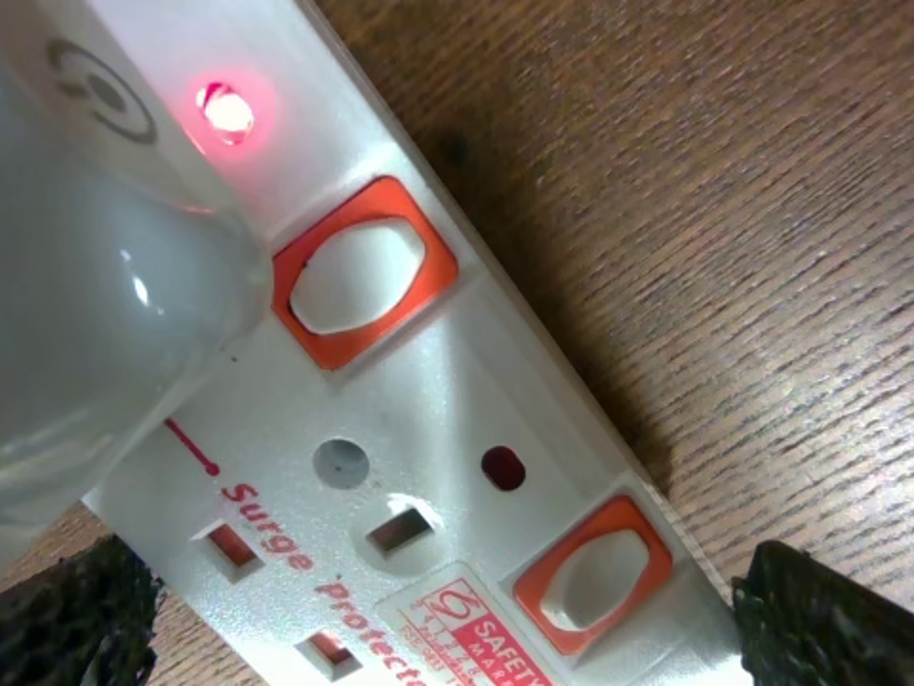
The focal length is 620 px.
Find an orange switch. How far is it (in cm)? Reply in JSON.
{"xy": [602, 570], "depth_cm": 8.7}
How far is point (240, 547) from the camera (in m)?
0.089
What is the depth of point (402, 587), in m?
0.088
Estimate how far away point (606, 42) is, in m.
0.087
